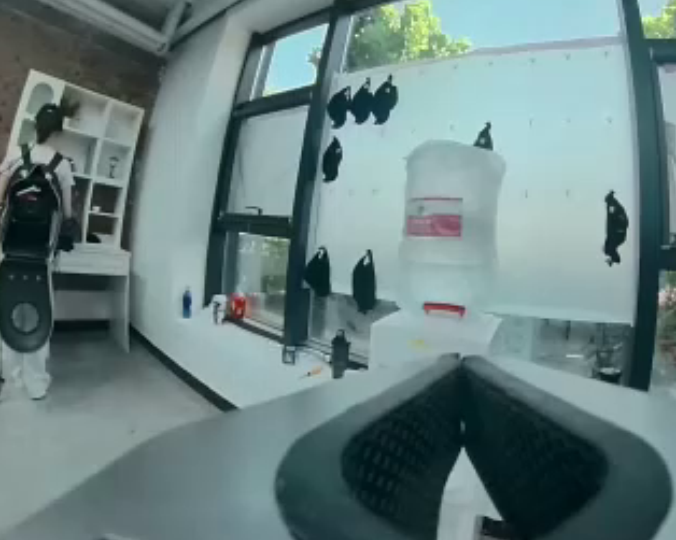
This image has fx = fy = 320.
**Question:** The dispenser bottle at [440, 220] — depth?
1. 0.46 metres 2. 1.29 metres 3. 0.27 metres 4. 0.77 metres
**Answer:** 4

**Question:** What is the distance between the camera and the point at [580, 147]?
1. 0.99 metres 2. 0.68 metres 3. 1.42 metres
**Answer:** 1

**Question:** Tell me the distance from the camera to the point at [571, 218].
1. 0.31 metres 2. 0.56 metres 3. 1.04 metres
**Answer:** 3

